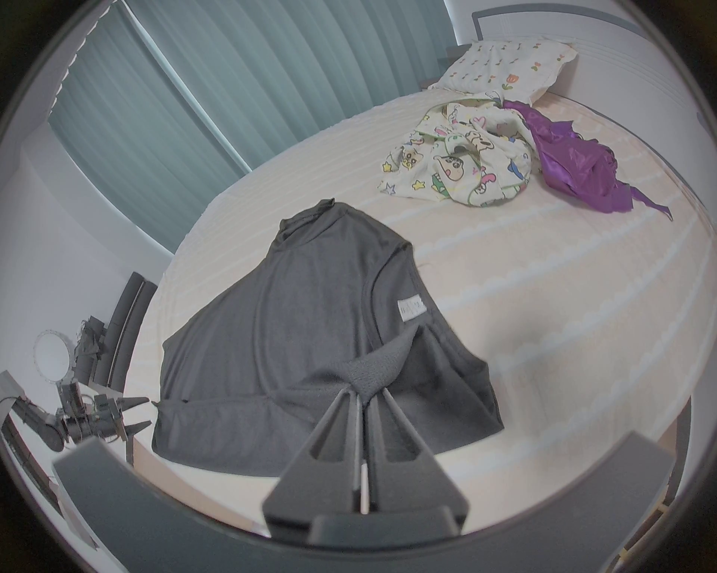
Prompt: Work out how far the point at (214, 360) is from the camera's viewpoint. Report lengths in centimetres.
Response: About 27.3 centimetres.

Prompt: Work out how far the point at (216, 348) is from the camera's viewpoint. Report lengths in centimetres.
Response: About 28.6 centimetres.

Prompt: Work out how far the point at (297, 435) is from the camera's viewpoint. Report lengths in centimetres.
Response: About 16.8 centimetres.

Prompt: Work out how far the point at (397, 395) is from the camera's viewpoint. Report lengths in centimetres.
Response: About 15.1 centimetres.

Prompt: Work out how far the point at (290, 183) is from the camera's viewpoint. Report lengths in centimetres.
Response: About 55.2 centimetres.

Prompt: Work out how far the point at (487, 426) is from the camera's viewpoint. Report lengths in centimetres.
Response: About 11.6 centimetres.

